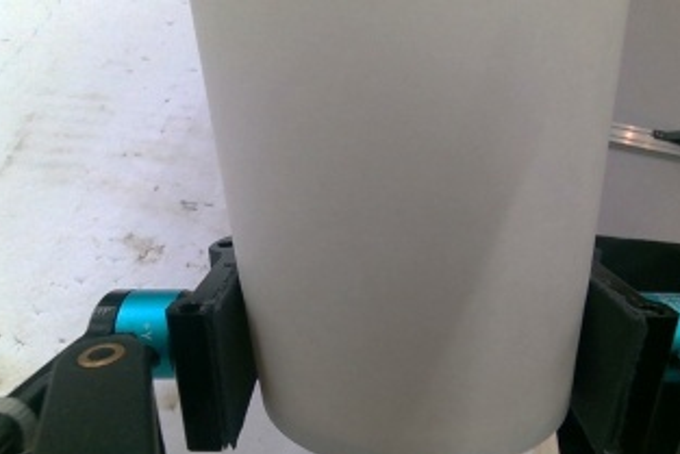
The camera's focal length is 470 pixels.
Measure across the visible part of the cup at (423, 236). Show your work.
True size ≈ 5.4 cm
Endpoints: (233, 236), (594, 236)
Size in pixels = 594 - 233 = 361 px
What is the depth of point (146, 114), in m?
0.268
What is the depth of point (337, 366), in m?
0.069
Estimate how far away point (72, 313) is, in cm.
19.7
